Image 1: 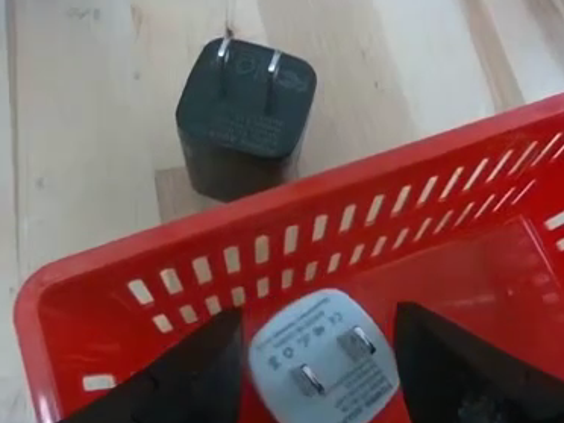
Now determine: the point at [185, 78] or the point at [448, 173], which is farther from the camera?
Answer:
point at [185, 78]
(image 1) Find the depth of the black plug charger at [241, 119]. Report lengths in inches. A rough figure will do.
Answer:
5
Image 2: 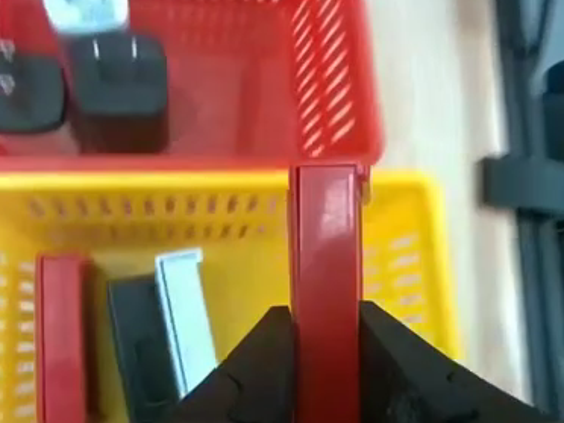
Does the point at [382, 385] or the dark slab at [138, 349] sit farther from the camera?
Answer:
dark slab at [138, 349]
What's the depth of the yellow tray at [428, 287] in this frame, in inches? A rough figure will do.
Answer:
7
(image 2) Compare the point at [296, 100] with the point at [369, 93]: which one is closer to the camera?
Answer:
point at [369, 93]
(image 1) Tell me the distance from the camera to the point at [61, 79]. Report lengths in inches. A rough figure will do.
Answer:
7
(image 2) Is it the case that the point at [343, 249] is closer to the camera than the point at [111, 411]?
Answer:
yes
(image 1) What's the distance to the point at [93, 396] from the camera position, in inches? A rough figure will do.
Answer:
4
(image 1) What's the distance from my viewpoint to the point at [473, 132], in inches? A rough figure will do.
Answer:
4
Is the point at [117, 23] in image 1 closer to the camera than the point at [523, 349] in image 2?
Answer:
yes
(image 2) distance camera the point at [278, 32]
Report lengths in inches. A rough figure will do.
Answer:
9
